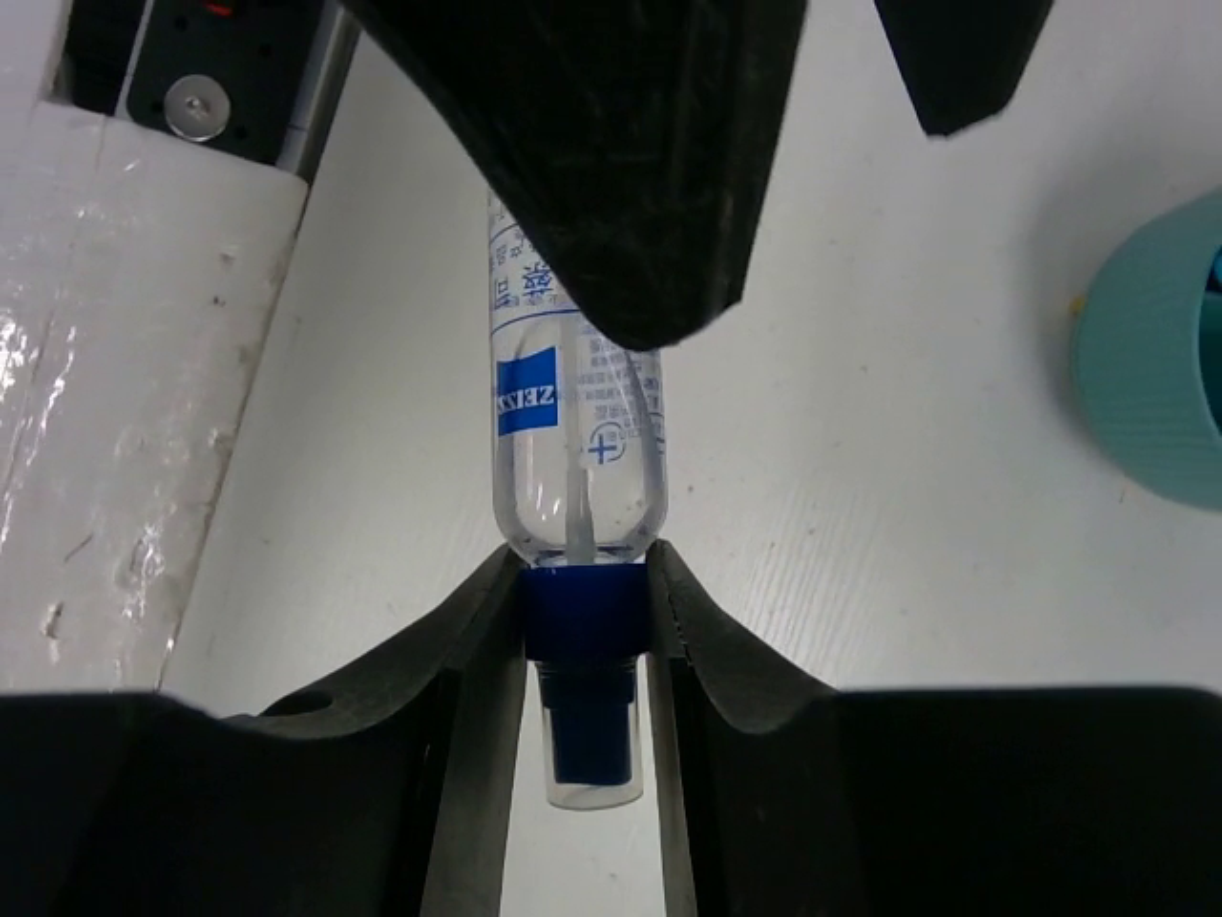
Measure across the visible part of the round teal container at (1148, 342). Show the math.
True size ≈ 11.4 cm
Opposite edges: (1147, 226), (1147, 486)
Size in the image = 486 − 226 = 260 px
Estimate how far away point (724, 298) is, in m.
0.066
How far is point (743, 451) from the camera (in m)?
0.366
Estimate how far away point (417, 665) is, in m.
0.087
